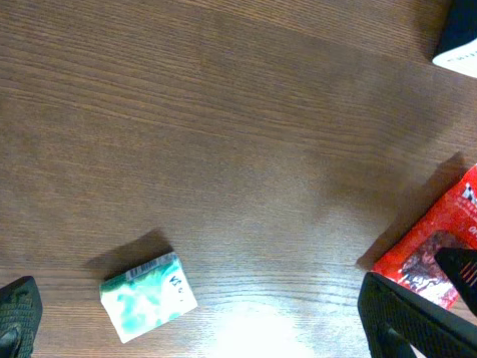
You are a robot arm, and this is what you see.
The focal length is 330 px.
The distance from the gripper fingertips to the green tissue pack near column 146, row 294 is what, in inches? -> Approximately 8.0 inches.
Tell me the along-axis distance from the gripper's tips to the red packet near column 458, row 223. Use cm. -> Around 22.3 centimeters forward.
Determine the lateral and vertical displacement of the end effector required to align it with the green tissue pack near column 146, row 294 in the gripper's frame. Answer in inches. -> It's 1.9 inches left and 5.6 inches down in the gripper's frame.
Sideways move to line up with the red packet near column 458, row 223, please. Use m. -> Just about 0.279 meters right.
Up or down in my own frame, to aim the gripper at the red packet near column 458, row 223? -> To aim directly at the red packet near column 458, row 223, the end effector must shift, in its own frame, down.
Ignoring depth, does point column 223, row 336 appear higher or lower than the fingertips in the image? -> In the image, point column 223, row 336 appears lower than the fingertips.
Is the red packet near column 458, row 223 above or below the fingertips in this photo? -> The red packet near column 458, row 223 appears above the fingertips in the photo.
